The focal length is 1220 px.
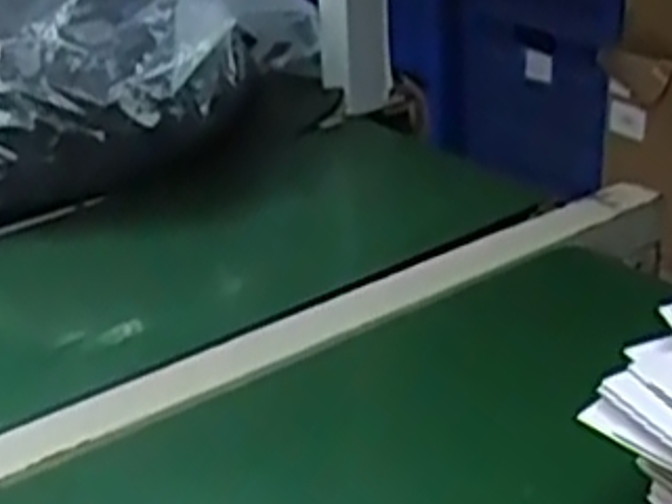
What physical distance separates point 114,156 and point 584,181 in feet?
4.928

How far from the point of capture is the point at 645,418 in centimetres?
48.8

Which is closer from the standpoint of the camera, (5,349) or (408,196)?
(5,349)

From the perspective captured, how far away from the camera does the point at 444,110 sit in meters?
2.485

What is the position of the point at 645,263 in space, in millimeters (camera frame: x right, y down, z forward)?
(232, 9, 921)

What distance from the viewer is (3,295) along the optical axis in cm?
91.1

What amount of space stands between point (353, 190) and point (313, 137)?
5.9cm

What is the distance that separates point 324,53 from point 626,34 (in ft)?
3.727

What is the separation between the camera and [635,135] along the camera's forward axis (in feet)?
6.629

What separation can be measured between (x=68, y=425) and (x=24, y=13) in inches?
14.28

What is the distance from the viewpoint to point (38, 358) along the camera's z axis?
3.074 ft

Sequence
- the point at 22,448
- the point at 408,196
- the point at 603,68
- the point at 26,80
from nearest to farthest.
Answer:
1. the point at 22,448
2. the point at 26,80
3. the point at 408,196
4. the point at 603,68

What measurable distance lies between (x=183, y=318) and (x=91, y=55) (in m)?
0.221

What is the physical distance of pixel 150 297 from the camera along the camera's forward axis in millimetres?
965

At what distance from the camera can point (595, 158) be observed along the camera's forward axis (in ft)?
7.138

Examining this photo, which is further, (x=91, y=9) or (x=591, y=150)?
(x=591, y=150)

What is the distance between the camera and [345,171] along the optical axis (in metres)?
1.069

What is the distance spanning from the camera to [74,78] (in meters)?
0.872

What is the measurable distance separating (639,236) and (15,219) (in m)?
0.462

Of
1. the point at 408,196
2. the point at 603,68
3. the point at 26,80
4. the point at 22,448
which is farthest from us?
the point at 603,68

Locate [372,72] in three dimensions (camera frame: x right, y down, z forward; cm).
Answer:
(3.1, -15.2, 104.5)

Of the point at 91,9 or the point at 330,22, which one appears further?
the point at 330,22

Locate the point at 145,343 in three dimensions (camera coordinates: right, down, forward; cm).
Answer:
(-15.2, 7.3, 97.1)
